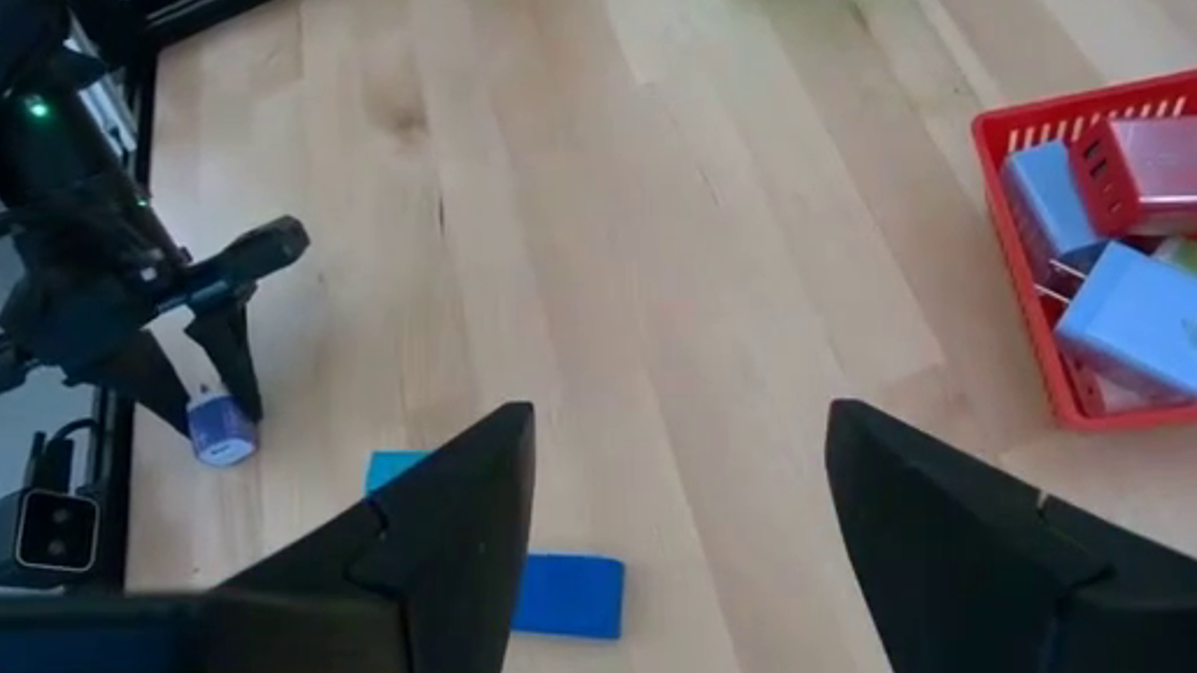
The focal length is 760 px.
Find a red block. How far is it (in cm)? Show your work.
Location: (1167, 178)
Edge pixels: (1168, 120), (1171, 234)
Span in the image = √((1171 − 1168)² + (234 − 120)²) = 114 px
Actual span ≈ 4.7 cm
Depth = focal length × actual span ÷ span in the image = 760 × 4.7 ÷ 114 = 31.3 cm
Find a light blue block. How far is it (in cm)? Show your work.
Location: (1151, 322)
Edge pixels: (1125, 382), (1181, 270)
Span in the image = √((1181 − 1125)² + (382 − 270)²) = 125 px
Actual span ≈ 4.9 cm
Depth = focal length × actual span ÷ span in the image = 760 × 4.9 ÷ 125 = 29.8 cm
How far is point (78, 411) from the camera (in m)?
0.471
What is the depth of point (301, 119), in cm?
56.0
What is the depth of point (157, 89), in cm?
62.6
